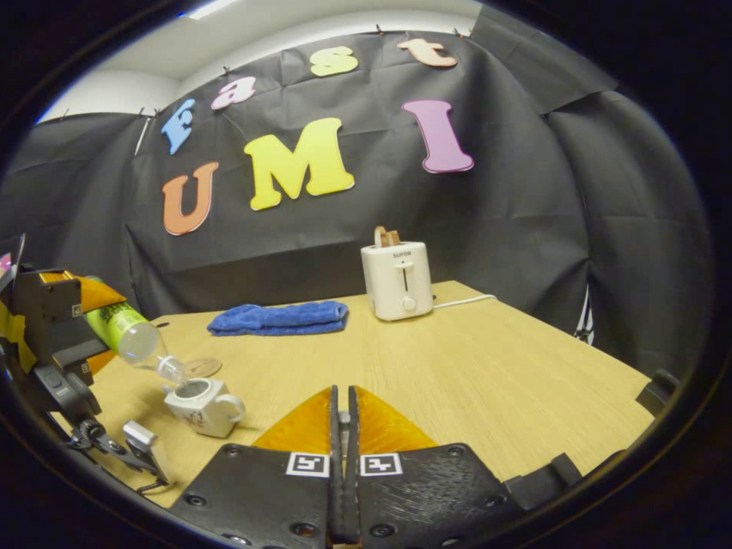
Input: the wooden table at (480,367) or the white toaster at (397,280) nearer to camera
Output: The wooden table.
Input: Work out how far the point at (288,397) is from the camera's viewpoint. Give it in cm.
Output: 24.6 centimetres.
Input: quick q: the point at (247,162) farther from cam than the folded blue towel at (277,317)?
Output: Yep.
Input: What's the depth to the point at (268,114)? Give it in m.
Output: 0.696 metres.
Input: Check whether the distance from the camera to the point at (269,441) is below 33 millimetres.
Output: Nope.
